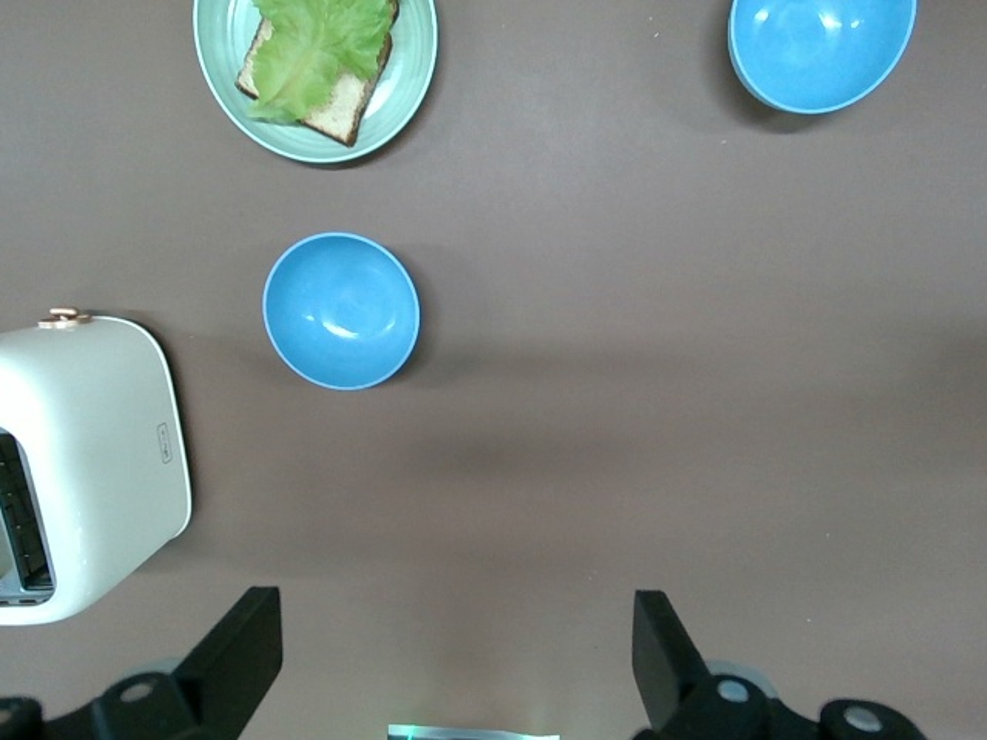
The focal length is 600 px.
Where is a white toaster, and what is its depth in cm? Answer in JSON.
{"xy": [94, 469], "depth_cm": 46.0}
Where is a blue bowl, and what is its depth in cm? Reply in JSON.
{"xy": [341, 301], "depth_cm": 55.5}
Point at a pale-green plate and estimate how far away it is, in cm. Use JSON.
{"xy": [224, 23], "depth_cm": 49.7}
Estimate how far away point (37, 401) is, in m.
0.420
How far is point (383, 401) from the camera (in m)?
0.582
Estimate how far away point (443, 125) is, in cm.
52.0
